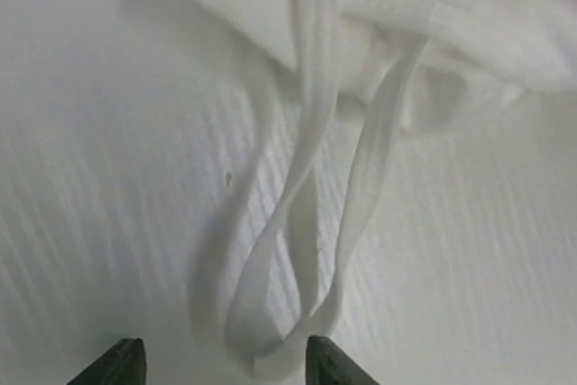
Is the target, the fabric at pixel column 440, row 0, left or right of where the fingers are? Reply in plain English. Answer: Relative to the end effector, the fabric at pixel column 440, row 0 falls on the right.
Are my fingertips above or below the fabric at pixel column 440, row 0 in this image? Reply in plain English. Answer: The fingertips appear below the fabric at pixel column 440, row 0 in the image.
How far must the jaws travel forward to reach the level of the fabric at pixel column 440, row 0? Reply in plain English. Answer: Depth-wise, along the approach, the fabric at pixel column 440, row 0 lies in front of the fingers by 56 millimetres.
